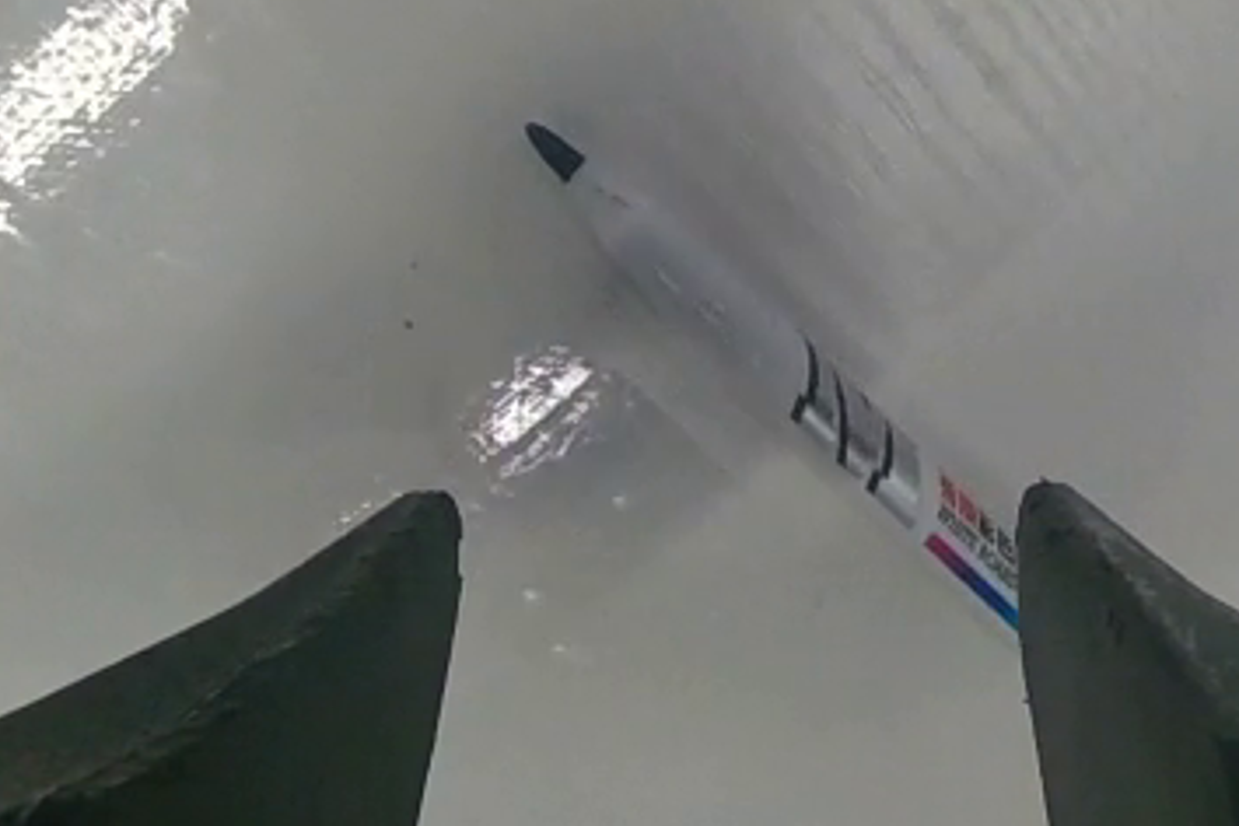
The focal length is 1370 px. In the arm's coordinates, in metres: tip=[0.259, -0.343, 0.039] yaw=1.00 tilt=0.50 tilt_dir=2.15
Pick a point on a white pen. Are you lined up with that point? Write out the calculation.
White pen: pixel (642, 239)
Spot straight below the gripper: (704, 418)
Offset right in the picture ~ -0.006 m
Offset up in the picture ~ 0.025 m
Picture right, in the arm's axes = (cos(yaw), sin(yaw)) = (cos(1.00), sin(1.00)) = (0.540, 0.841)
Picture up, in the arm's axes = (-sin(yaw), cos(yaw)) = (-0.841, 0.540)
Move = offset right * picture right + offset up * picture up = -0.006 * (0.540, 0.841) + 0.025 * (-0.841, 0.540) = (-0.024, 0.008) m
Goal = tip + move = (0.259, -0.343) + (-0.024, 0.008) = (0.235, -0.335) m
Length of the move = sqrt((-0.024)**2 + 0.008**2) = 0.025 m
Lined up (within 0.02 m)? 0.025 >= 0.02, so no
